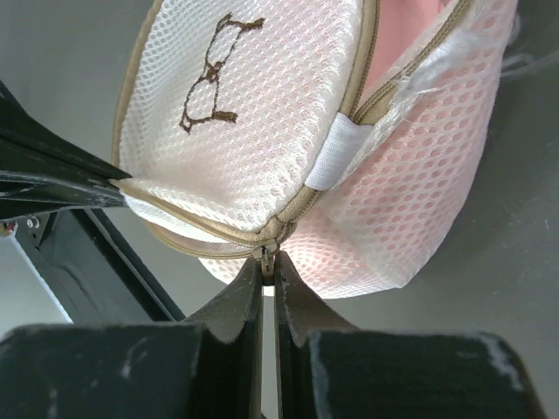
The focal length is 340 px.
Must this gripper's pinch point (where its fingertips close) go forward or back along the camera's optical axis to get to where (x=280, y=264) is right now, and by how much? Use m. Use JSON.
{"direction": "back", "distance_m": 0.025}

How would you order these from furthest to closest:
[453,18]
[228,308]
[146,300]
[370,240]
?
[146,300] > [370,240] > [453,18] > [228,308]

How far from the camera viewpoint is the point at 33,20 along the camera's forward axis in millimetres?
320

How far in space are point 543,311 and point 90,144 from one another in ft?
1.187

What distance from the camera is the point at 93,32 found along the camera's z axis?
28.3cm

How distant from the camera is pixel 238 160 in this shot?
0.135m

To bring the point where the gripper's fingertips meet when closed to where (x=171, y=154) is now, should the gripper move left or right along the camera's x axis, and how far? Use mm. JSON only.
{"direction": "left", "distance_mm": 47}

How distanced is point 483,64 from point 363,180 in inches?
2.20

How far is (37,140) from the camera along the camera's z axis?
0.137 meters

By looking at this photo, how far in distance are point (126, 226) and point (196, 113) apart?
0.204 meters

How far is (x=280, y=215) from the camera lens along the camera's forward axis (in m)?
0.119

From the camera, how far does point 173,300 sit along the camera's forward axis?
12.18 inches

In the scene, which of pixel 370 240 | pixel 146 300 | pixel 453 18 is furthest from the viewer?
pixel 146 300

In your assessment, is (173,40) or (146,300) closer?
(173,40)

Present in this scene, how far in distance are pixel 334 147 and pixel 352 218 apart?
3.3cm

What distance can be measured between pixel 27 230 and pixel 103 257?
0.132m

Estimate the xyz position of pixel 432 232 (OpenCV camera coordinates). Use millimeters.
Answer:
(66, 9, 147)

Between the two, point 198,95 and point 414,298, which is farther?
point 414,298

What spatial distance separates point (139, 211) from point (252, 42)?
0.301 feet

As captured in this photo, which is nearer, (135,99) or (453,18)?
(453,18)

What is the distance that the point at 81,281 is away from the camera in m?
0.371

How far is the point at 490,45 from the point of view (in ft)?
0.375

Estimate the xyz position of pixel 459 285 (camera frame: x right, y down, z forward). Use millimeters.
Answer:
(99, 40, 187)

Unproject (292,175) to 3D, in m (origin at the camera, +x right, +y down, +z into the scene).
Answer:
(0.004, -0.012, 0.117)

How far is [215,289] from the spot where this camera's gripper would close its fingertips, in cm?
14.7

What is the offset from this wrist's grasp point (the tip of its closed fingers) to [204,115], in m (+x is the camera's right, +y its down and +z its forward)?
(-0.030, -0.063, 0.004)

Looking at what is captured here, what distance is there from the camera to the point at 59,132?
0.338m
